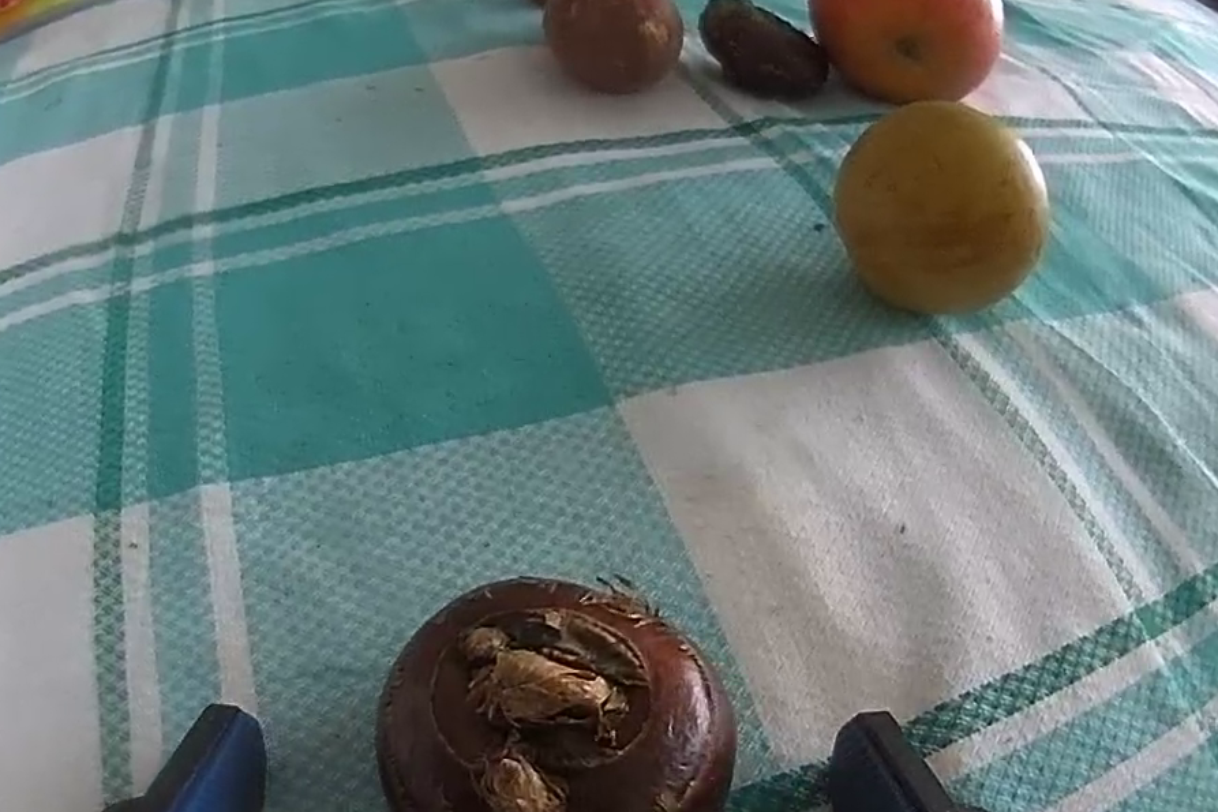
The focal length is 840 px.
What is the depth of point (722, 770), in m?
0.097
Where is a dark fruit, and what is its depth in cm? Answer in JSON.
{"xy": [765, 48], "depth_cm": 23.5}
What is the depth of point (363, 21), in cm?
29.2
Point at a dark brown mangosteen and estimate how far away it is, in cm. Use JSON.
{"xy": [557, 751], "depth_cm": 9.3}
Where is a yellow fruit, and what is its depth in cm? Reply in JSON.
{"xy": [943, 205], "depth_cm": 15.1}
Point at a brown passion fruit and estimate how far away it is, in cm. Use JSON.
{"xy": [611, 27], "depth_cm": 21.7}
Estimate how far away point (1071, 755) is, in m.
0.112
